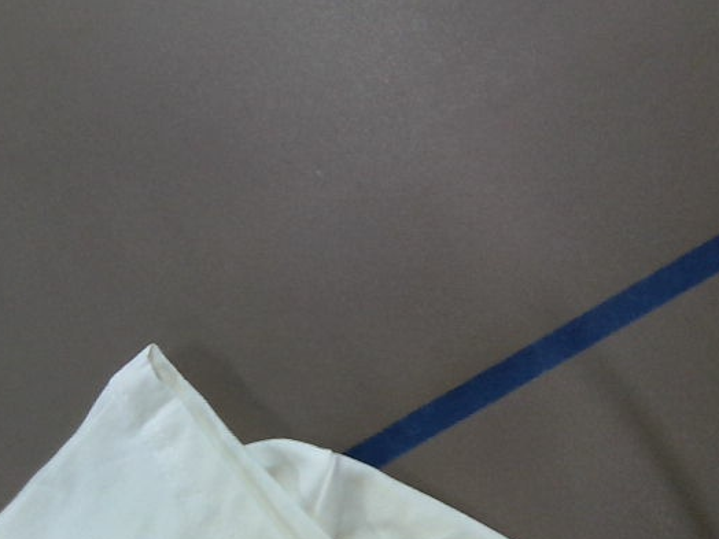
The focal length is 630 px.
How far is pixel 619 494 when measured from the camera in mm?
197

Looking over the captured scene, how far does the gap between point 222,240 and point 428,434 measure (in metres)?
0.095

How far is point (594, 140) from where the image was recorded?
0.212 m

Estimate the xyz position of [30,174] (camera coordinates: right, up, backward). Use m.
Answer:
(-0.119, 0.034, -0.227)

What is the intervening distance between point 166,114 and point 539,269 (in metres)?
0.140

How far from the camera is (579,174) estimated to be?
211mm

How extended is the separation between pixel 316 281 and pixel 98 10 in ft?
0.429

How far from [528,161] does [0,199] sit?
18.7 centimetres

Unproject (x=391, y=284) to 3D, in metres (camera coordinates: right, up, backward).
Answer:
(0.011, -0.005, -0.211)

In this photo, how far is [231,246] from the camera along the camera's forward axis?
0.713 ft

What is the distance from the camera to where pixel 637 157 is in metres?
0.210

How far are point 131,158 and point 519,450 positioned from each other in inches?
6.50

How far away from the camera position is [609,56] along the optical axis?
0.706 feet

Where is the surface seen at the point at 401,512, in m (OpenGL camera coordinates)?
(0.013, -0.075, -0.195)

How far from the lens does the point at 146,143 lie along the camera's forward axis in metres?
0.224

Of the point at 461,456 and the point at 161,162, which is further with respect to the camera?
the point at 161,162

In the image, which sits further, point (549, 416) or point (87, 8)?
point (87, 8)

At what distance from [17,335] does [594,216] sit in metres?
0.202

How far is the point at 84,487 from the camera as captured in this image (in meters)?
0.208

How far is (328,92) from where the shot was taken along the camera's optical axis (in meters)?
0.222
